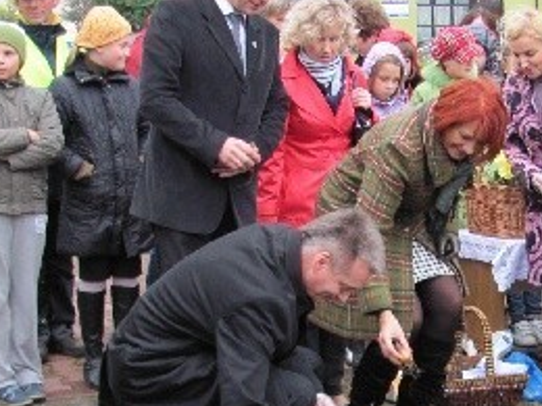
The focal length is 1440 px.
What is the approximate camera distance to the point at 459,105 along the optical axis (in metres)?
5.49

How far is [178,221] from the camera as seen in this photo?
6.19m

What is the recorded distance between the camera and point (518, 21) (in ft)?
22.3

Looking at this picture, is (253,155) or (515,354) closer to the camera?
(253,155)

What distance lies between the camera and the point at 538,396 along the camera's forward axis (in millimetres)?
7091

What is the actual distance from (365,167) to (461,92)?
0.52 metres

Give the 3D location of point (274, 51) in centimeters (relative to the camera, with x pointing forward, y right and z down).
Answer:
(642, 2, -67)

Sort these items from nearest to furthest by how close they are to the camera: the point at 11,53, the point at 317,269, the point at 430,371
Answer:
the point at 317,269, the point at 430,371, the point at 11,53

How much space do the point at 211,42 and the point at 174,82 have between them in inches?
9.6

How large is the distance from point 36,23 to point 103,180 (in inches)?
63.3

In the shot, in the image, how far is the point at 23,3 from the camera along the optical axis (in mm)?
8365

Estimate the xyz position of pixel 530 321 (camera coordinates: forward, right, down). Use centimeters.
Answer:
(822, 150, 69)

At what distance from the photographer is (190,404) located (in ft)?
16.6

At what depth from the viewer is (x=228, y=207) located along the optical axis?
6245 millimetres

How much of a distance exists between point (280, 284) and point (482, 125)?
3.71 ft

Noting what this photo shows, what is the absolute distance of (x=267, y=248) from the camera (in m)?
4.95

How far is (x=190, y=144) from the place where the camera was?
238 inches

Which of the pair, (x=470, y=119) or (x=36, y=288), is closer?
(x=470, y=119)

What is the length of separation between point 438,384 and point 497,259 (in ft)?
4.97

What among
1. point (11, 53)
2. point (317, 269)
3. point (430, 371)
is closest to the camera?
point (317, 269)

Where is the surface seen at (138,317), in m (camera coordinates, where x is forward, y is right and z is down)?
(5.20, -0.47, 0.41)

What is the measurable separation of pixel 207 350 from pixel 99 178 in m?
2.38

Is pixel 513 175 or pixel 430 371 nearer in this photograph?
pixel 430 371
